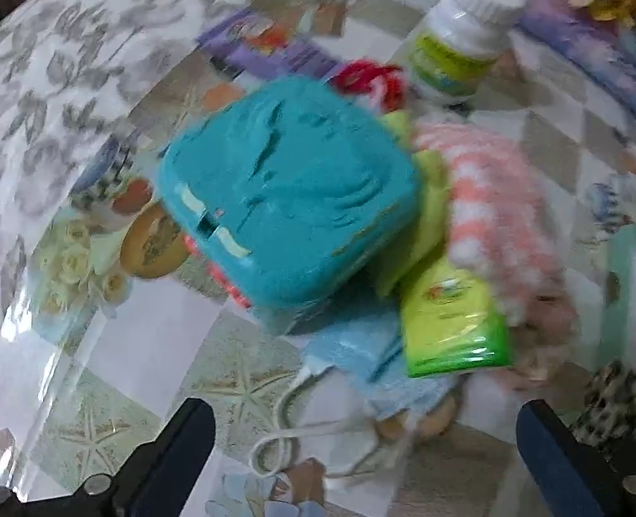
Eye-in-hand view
Query: Can you tell me which is farther away, the point at (66, 403) or the point at (553, 104)?
Result: The point at (553, 104) is further.
Query: Estimate the distance from the camera to the point at (222, 430). [cm]
Result: The depth is 18 cm.
Query: Tell me how far it is between the point at (222, 430) and the point at (66, 403). [cm]
Result: approx 9 cm
